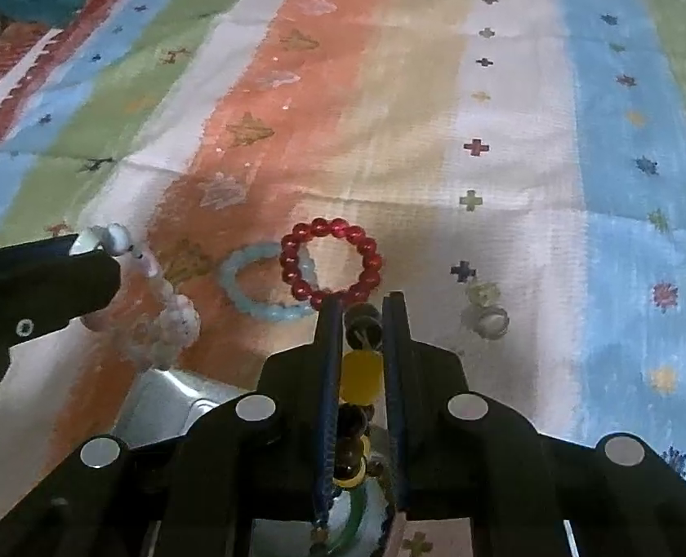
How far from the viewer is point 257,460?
77 mm

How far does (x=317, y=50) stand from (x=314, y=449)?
452 mm

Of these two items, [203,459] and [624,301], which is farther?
[624,301]

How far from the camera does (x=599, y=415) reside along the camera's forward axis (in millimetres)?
254

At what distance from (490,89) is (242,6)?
0.317 m

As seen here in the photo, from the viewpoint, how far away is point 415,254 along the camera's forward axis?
0.329 m

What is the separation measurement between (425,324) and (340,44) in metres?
0.304

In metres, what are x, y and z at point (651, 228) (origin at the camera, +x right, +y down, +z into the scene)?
(0.216, -0.028, 0.306)

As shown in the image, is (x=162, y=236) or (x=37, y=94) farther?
(x=37, y=94)

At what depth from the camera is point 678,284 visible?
0.283 metres

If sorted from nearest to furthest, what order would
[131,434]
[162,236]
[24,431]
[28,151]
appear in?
[131,434], [24,431], [162,236], [28,151]

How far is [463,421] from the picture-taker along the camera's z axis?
7.9 cm

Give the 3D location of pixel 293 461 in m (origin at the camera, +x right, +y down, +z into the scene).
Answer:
(-0.008, 0.030, 0.077)

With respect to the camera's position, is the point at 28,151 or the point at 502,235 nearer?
the point at 502,235

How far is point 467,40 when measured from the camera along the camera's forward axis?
439mm

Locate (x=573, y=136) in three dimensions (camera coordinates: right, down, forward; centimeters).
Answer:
(18.5, -10.9, 36.1)

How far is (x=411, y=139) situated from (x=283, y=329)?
182mm

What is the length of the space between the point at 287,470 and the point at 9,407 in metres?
0.322

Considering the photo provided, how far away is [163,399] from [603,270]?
276 mm

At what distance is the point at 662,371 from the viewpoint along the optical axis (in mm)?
259

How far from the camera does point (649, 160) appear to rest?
33.7 cm

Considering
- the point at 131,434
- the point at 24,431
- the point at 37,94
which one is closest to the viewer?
the point at 131,434

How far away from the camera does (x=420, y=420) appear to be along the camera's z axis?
3.27 inches
